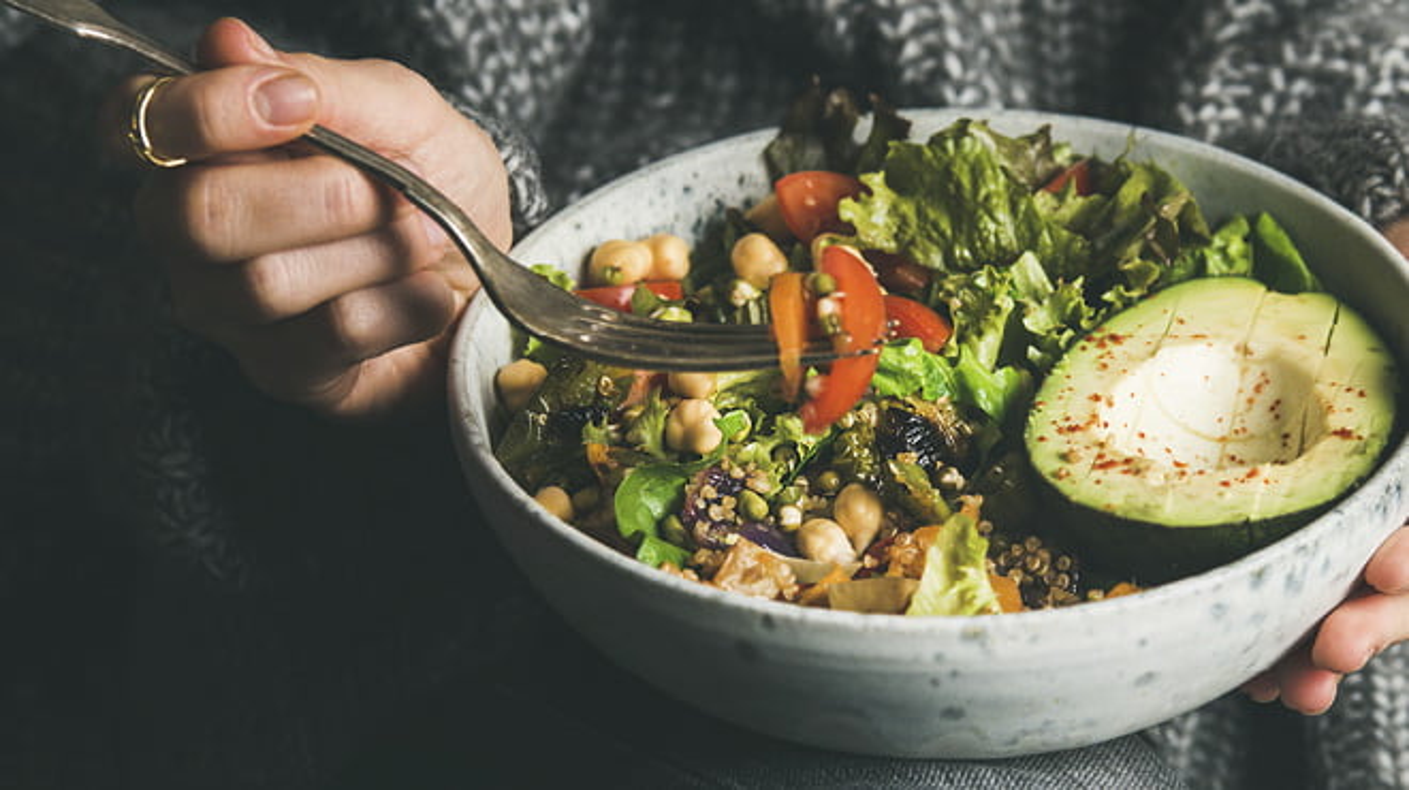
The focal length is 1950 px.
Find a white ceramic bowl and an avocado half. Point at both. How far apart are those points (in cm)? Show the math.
White ceramic bowl: at (944, 658), depth ~ 38.9 cm
Avocado half: at (1209, 423), depth ~ 47.3 cm
Offset across the image ~ 8.7 cm
Depth offset = 47.3 - 38.9 = 8.4 cm
Straight-line distance = sqrt(offset across the image**2 + depth offset**2) = sqrt(8.7**2 + 8.4**2) = 12.1 cm
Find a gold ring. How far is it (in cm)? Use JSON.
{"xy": [141, 127], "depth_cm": 43.8}
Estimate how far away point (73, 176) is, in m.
0.594
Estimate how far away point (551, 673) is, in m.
0.507
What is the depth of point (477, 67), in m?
0.633
